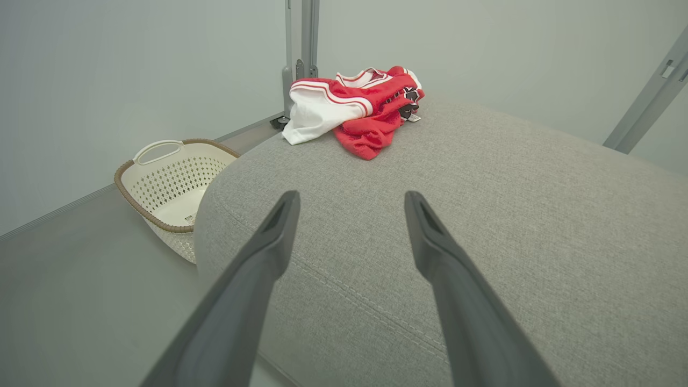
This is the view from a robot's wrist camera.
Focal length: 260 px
**Does the camera see point (488, 93) from a shorter distance than point (397, 79)?
[A] No
[B] Yes**
A

**Report the depth value at point (614, 362).
[A] 3 centimetres
[B] 9 centimetres
[C] 16 centimetres
[D] 5 centimetres**
C

**Could you estimate how far point (204, 111) is from the camera?
[A] 32 centimetres
[B] 66 centimetres
[C] 283 centimetres
[D] 137 centimetres**
B

**does the camera sit more than 40 centimetres from point (246, 83)
[A] No
[B] Yes**
B

**Checking: how far is point (523, 98) from my camera right now?
[A] 119 centimetres
[B] 66 centimetres**
B

**What's the distance between point (246, 83) and point (204, 111)?
[A] 54 centimetres
[B] 23 centimetres
[C] 15 centimetres
[D] 35 centimetres**
C

**What's the depth of point (144, 122) in this frame?
[A] 27 centimetres
[B] 13 centimetres
[C] 55 centimetres
[D] 111 centimetres**
C

